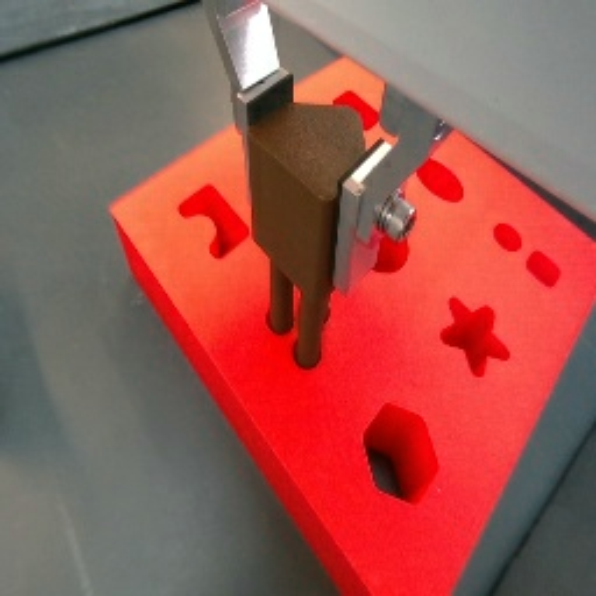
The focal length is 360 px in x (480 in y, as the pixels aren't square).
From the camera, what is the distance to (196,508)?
198 mm

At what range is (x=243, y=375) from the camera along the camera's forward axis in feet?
0.590

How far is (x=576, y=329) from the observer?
0.686 ft

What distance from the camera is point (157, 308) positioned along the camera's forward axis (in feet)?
0.785

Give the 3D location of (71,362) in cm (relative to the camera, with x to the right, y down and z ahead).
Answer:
(-13.9, 3.0, 22.7)

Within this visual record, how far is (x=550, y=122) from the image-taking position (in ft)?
0.193

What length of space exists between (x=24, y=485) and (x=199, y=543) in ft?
0.325

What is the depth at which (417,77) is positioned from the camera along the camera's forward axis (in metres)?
0.072

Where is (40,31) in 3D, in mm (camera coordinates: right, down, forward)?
(-248, -198, 356)

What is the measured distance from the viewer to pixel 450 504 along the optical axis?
162 mm

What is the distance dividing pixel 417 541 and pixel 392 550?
0.039 feet

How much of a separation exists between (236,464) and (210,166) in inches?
5.62

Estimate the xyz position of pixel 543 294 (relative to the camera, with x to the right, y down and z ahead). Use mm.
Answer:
(153, -2, 218)

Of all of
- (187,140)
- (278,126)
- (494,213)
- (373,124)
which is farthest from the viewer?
(187,140)

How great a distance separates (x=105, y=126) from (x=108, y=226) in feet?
0.301

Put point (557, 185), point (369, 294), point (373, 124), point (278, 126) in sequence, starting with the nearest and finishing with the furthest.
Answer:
point (557, 185) < point (278, 126) < point (369, 294) < point (373, 124)

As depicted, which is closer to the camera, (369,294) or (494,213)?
(369,294)

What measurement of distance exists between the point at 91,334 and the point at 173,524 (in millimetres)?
109

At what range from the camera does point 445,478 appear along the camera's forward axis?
16.6 centimetres

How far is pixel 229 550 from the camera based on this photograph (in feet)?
0.627

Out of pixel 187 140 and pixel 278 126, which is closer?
pixel 278 126

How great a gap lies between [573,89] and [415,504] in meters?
0.141
